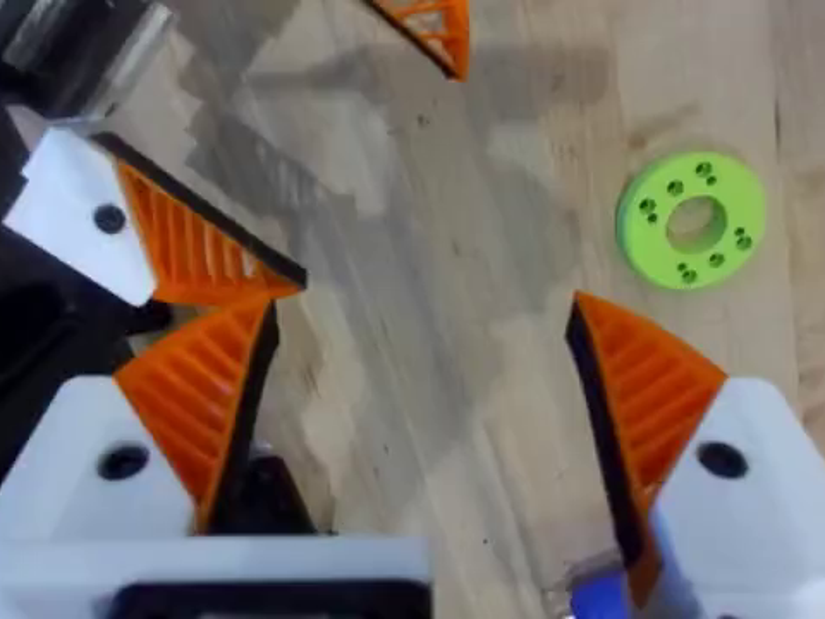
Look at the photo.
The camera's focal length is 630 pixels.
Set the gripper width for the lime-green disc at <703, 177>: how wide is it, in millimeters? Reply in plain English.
I'd estimate 89 mm.
